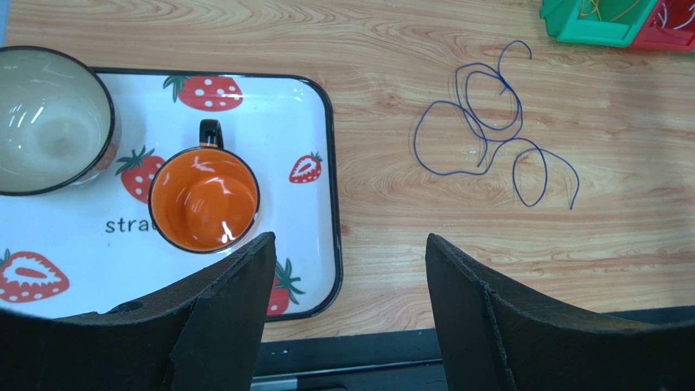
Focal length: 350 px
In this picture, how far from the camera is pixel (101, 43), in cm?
The camera sees pixel (101, 43) at a depth of 37.8 centimeters.
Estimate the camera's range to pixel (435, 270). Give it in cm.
Looking through the camera, pixel (435, 270) is about 13.0 centimeters away.
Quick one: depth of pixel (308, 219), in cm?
The depth at pixel (308, 219) is 38.9 centimeters.
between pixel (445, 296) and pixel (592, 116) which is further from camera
Between pixel (445, 296) and pixel (592, 116), the greater distance from the camera belongs to pixel (592, 116).
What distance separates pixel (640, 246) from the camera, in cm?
From where the picture was taken, pixel (640, 246) is about 48.5 centimeters away.
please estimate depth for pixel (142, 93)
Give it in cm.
Judging by eye, pixel (142, 93) is 37.3 centimeters from the camera.
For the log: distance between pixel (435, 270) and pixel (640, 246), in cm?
The distance separating pixel (435, 270) and pixel (640, 246) is roughly 51.5 centimeters.
